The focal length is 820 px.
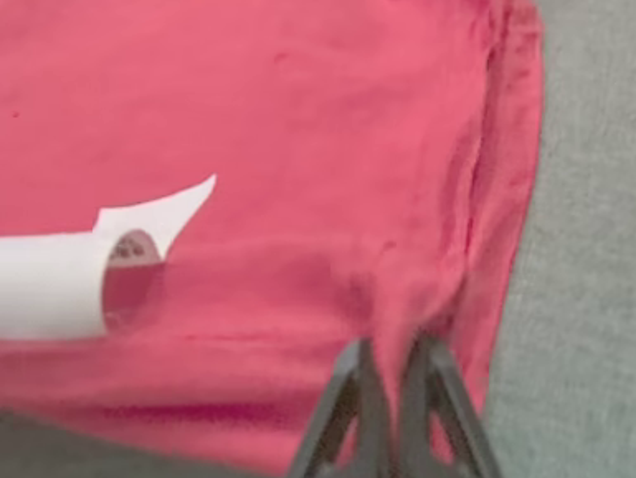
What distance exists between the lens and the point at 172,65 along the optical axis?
236mm

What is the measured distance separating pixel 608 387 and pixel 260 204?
8.8 cm

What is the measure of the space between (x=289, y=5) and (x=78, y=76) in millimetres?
66

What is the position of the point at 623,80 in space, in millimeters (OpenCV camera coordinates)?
(91, -47, 240)

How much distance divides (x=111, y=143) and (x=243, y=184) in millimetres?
39

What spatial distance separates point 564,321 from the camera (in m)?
0.175

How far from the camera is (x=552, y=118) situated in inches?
8.90

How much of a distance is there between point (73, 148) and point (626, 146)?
0.145 m

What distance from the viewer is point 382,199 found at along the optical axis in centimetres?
19.5

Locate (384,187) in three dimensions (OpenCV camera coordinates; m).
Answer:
(0.016, -0.012, 0.198)

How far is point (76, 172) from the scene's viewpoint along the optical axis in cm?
20.6

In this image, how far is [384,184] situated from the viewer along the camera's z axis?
19.9 centimetres

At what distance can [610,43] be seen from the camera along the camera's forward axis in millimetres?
257

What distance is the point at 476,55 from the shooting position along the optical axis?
0.232 m

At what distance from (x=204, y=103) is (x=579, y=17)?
131 millimetres

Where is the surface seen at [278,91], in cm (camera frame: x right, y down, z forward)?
(-1.0, -4.0, 22.5)

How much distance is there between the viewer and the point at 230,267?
154mm
